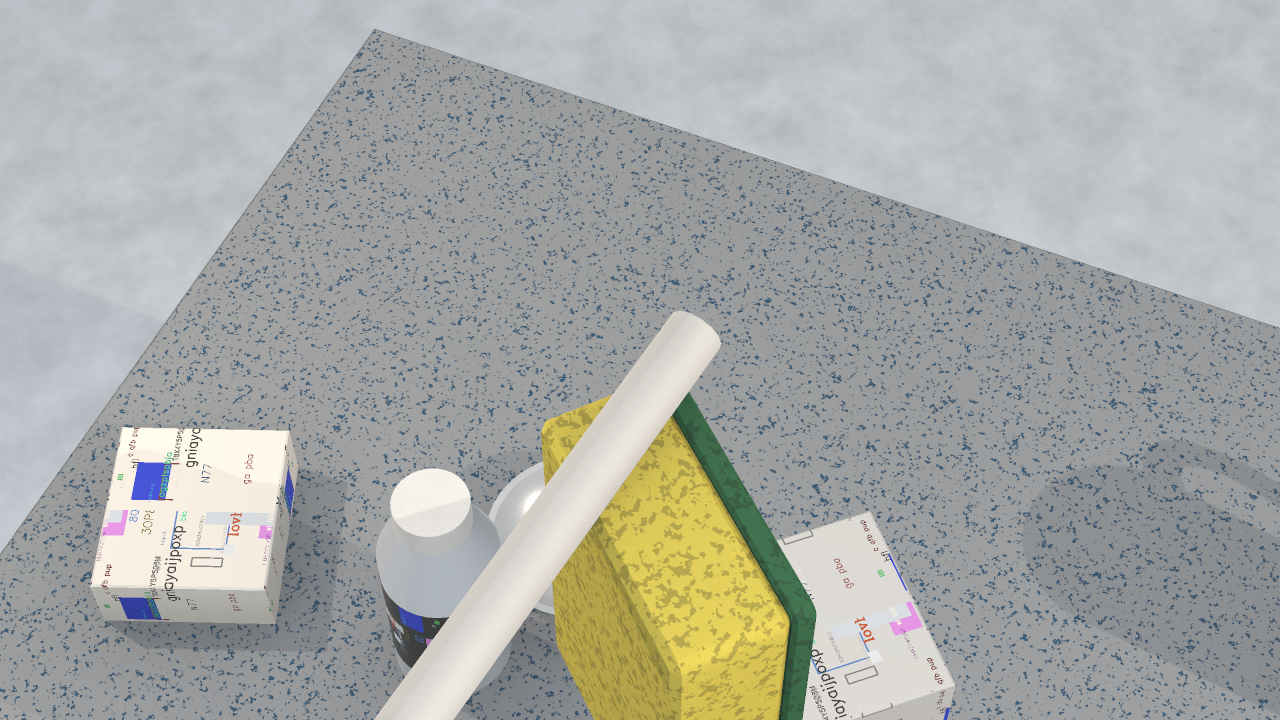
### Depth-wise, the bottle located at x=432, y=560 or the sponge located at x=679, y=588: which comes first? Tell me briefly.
The sponge, I think.

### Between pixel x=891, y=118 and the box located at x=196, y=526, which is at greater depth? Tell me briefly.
The farther one is pixel x=891, y=118.

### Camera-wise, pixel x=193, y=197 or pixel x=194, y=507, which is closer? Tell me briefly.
Pretty sure it's pixel x=194, y=507.

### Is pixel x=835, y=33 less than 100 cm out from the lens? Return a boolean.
False

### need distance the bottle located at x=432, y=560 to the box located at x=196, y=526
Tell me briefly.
That's roughly 13.7 cm.

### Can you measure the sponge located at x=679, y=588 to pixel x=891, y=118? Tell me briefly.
roughly 188.7 cm

